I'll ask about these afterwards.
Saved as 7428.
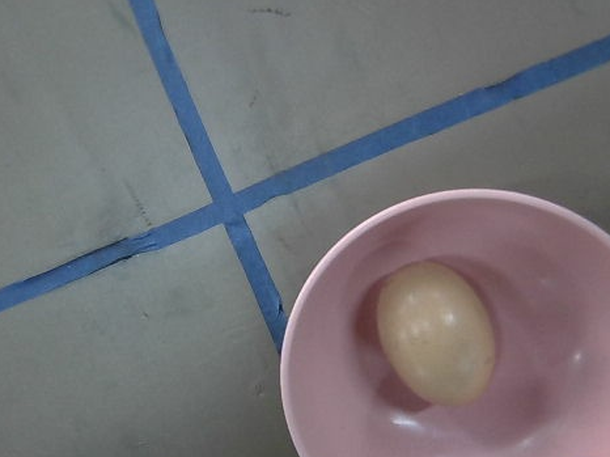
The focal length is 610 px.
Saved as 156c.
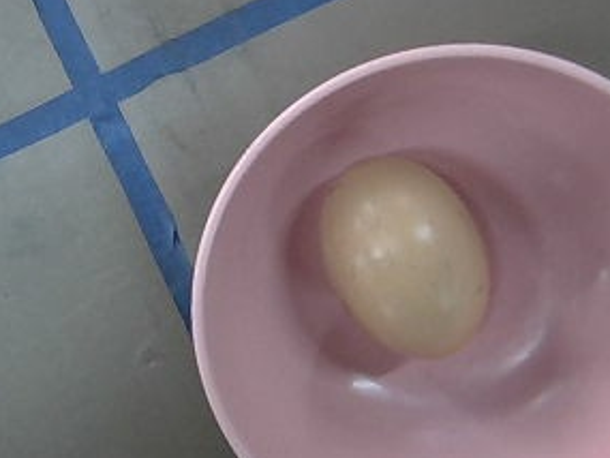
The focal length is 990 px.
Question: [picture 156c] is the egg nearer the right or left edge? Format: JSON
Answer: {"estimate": "right"}

